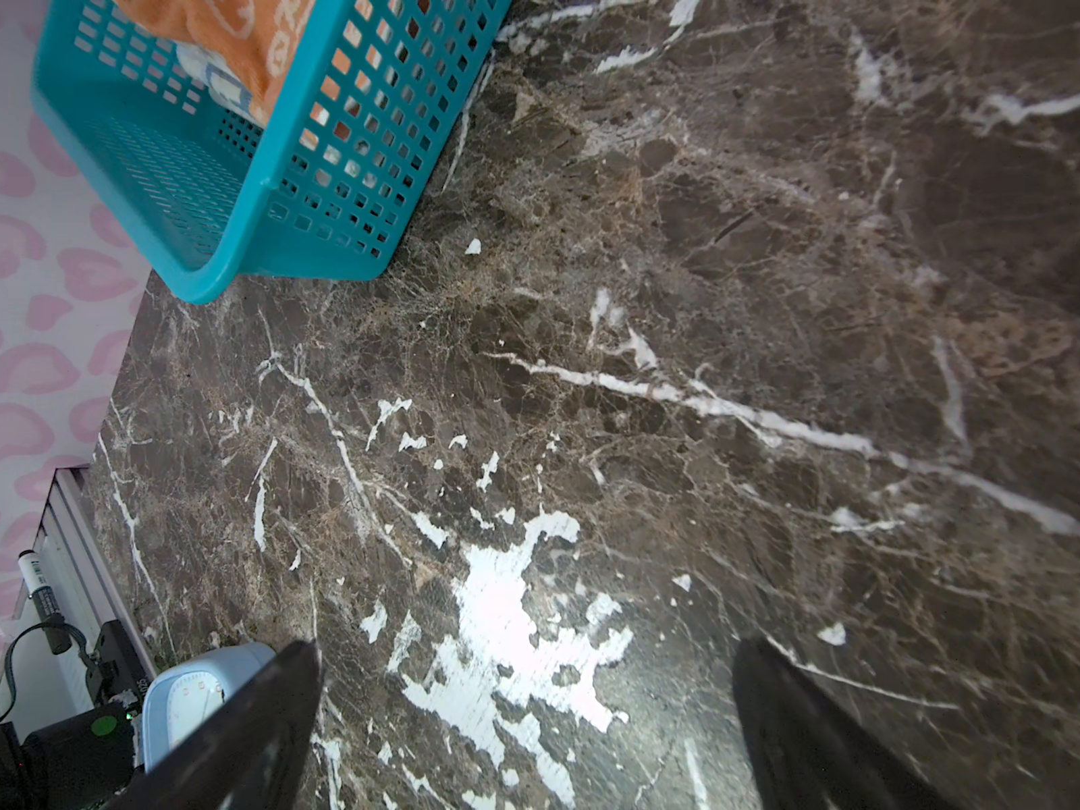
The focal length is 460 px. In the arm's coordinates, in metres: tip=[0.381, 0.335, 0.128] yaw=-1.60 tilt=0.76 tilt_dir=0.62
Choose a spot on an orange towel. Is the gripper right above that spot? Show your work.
Orange towel: pixel (250, 32)
Going straight down, the gripper lands at: (655, 560)
Offset right in the picture ≈ -0.222 m
Offset up in the picture ≈ 0.287 m
Picture right, in the arm's axes = (cos(yaw), sin(yaw)) = (cos(-1.60), sin(-1.60)) = (-0.029, -1.000)
Picture up, in the arm's axes = (-sin(yaw), cos(yaw)) = (1.000, -0.029)
Move = offset right * picture right + offset up * picture up = -0.222 * (-0.029, -1.000) + 0.287 * (1.000, -0.029) = (0.293, 0.214) m
New position = tip + move = (0.381, 0.335) + (0.293, 0.214) = (0.674, 0.549) m
Distance to move = sqrt(0.293^2 + 0.214^2) = 0.363 m
Lined up (within 0.02 m)? 0.363 >= 0.02, so no
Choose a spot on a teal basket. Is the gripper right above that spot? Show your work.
Teal basket: pixel (339, 192)
Going straight down, the gripper lands at: (655, 560)
Offset right in the picture ≈ -0.132 m
Offset up in the picture ≈ 0.162 m
Picture right, in the arm's axes = (cos(yaw), sin(yaw)) = (cos(-1.60), sin(-1.60)) = (-0.029, -1.000)
Picture up, in the arm's axes = (-sin(yaw), cos(yaw)) = (1.000, -0.029)
Move = offset right * picture right + offset up * picture up = -0.132 * (-0.029, -1.000) + 0.162 * (1.000, -0.029) = (0.166, 0.127) m
New position = tip + move = (0.381, 0.335) + (0.166, 0.127) = (0.547, 0.462) m
Distance to move = sqrt(0.166^2 + 0.127^2) = 0.209 m
Lined up (within 0.02 m)? 0.209 >= 0.02, so no
